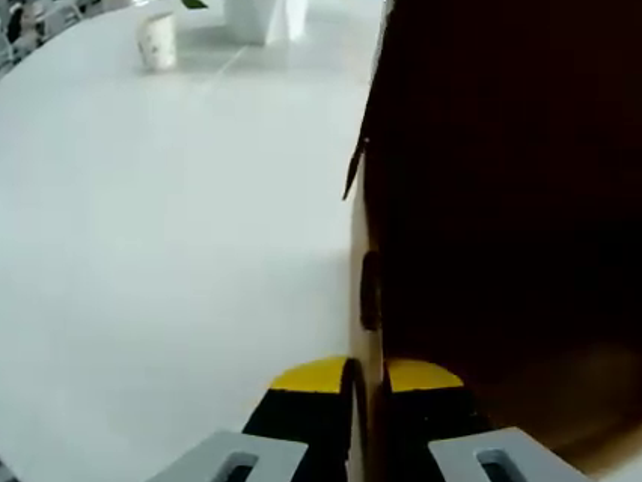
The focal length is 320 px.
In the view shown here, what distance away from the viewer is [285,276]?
0.204 m

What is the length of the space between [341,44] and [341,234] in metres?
0.380

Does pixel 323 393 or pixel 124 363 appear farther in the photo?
pixel 124 363

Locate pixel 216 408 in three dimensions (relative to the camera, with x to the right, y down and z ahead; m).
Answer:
(-0.061, 0.093, 0.154)

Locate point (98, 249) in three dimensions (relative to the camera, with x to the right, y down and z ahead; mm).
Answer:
(-181, 10, 212)

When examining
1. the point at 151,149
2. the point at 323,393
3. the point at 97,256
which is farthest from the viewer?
the point at 151,149

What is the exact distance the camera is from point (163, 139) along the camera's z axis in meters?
0.291

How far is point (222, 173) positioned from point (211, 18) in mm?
565

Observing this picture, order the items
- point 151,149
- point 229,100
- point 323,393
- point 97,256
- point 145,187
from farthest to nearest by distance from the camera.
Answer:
point 229,100 → point 151,149 → point 145,187 → point 97,256 → point 323,393

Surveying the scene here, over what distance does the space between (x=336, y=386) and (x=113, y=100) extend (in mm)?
468

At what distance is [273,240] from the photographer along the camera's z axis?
22.0 centimetres

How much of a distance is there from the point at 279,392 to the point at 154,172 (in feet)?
0.809

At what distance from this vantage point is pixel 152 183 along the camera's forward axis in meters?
0.254

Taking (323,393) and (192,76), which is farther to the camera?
(192,76)

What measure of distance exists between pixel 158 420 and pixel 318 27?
611 mm

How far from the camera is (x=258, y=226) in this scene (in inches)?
8.95

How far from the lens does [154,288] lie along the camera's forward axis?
0.643 ft

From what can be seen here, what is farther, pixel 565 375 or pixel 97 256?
pixel 97 256

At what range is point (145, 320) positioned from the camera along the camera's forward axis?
0.182m

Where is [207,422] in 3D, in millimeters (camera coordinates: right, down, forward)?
(-66, 100, 149)

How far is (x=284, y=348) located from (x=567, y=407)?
0.178m

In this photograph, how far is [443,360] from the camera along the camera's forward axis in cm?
15.5

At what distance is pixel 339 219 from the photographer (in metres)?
0.231
